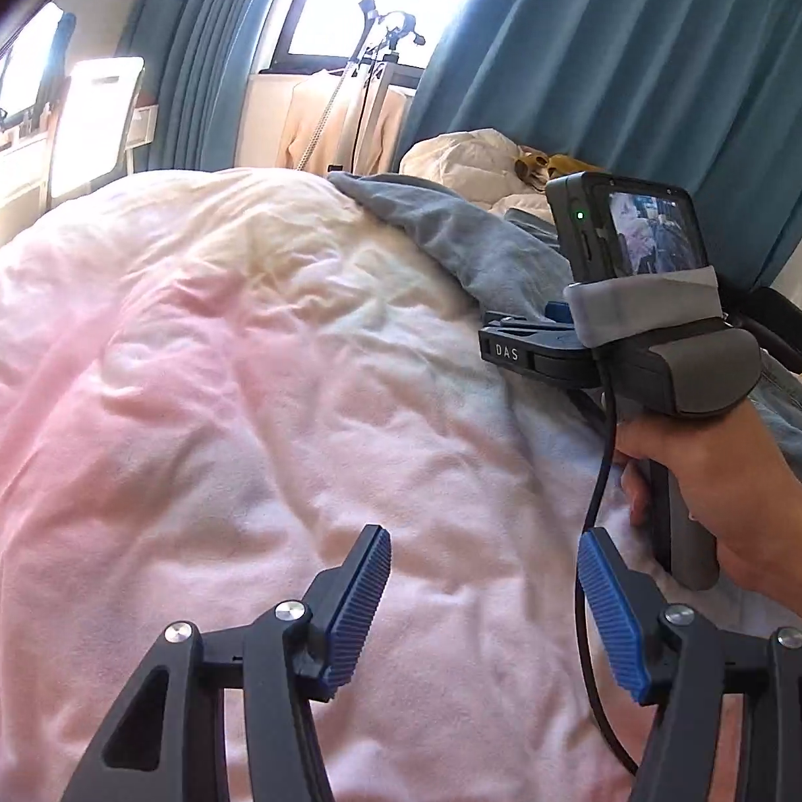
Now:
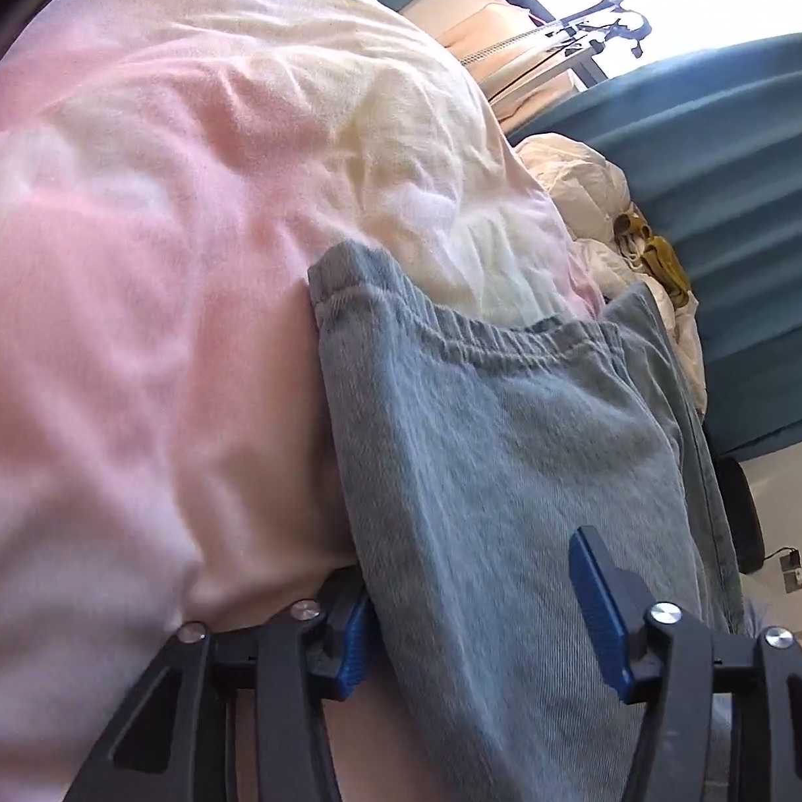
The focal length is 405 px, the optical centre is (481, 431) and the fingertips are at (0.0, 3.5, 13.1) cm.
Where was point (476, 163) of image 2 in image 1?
[340, 223]
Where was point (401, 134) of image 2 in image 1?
[280, 248]
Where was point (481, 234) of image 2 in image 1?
[366, 262]
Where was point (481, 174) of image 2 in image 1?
[348, 227]
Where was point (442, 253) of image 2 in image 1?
[341, 286]
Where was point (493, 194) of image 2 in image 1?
[363, 234]
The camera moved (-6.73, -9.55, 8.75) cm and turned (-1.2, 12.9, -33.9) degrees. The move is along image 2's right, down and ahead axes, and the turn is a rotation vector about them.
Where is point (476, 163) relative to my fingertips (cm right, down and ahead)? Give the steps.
In image 1: (340, 223)
Lens distortion: large, but it has little effect on this depth
With the camera's turn undone = (340, 223) rotated by (1.2, -12.9, 33.9) degrees = (393, 123)
Disparity in x = 393 - 476 = -83 px
Pixels from centre = 393 - 481 = -88 px
Depth = (focal length * move right - pixels from centre * move ahead) / disparity = (405 * (-6.73) - (-88) * 8.75) / (-83) = (-2725.65 - (-770)) / (-83) = -1955.65 / (-83) = 23.6 cm
Right of the camera ~ -0.3 cm
Down from the camera ~ -18.6 cm
Offset = (right, down, depth) - fingertips = (-0.3, -18.6, 23.6) - (0.0, 3.5, 13.1) = (-0.3, -22.1, 10.5) cm
Would closing now pinch that exact spot? no
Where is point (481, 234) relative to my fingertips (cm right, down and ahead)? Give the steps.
In image 1: (366, 262)
Lens distortion: large, but it has little effect on this depth
With the camera's turn undone = (366, 262) rotated by (1.2, -12.9, 33.9) degrees = (393, 176)
Disparity in x = 393 - 481 = -88 px
Pixels from centre = 393 - 481 = -88 px
Depth = (focal length * move right - pixels from centre * move ahead) / disparity = (405 * (-6.73) - (-88) * 8.75) / (-88) = (-2725.65 - (-770)) / (-88) = -1955.65 / (-88) = 22.2 cm
Right of the camera ~ 0.0 cm
Down from the camera ~ -11.7 cm
Offset = (right, down, depth) - fingertips = (0.0, -11.7, 22.2) - (0.0, 3.5, 13.1) = (0.0, -15.2, 9.1) cm
Would closing now pinch that exact spot? no
